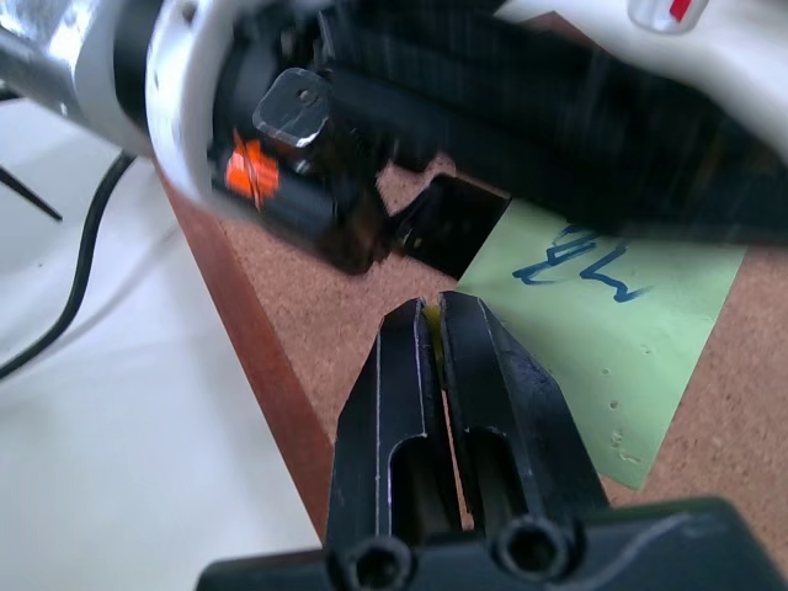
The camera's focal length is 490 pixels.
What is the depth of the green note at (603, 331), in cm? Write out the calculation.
Physical size ≈ 5.0 cm
Endpoints: (466, 270), (692, 371)
Size in pixels = √((692 − 466)² + (371 − 270)²) = 248 px
Depth = focal length × physical size / size in pixels = 490 × 5.0 / 248 = 9.9 cm
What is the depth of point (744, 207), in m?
0.081
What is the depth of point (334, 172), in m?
0.091
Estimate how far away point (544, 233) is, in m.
0.109
